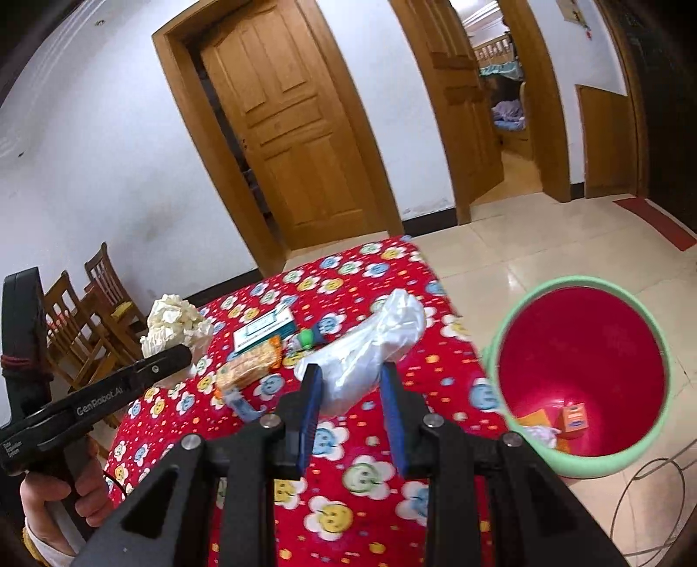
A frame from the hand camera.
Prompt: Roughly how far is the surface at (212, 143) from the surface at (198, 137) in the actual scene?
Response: approx. 10.1 centimetres

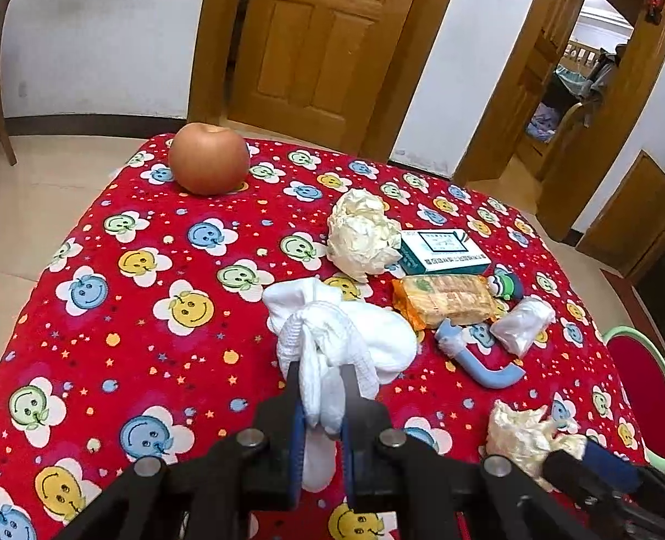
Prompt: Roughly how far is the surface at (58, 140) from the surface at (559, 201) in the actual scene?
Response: approx. 304.2 centimetres

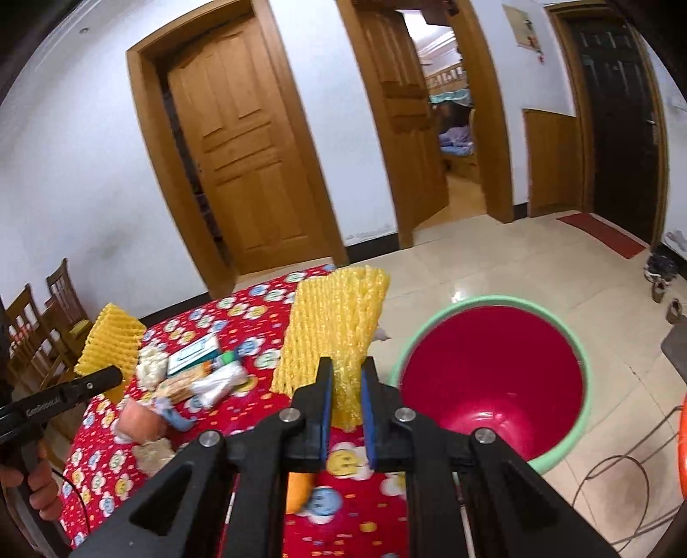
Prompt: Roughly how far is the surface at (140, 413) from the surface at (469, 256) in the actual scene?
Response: approx. 161.0 centimetres

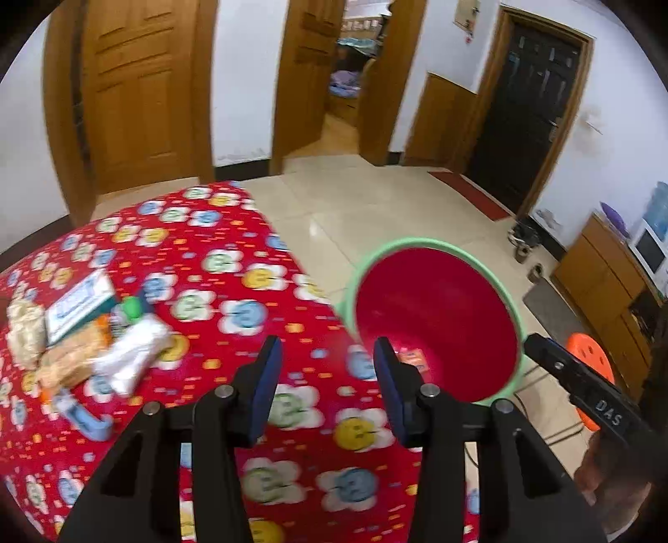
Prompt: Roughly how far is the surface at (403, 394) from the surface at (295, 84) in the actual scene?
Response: approx. 192.9 centimetres

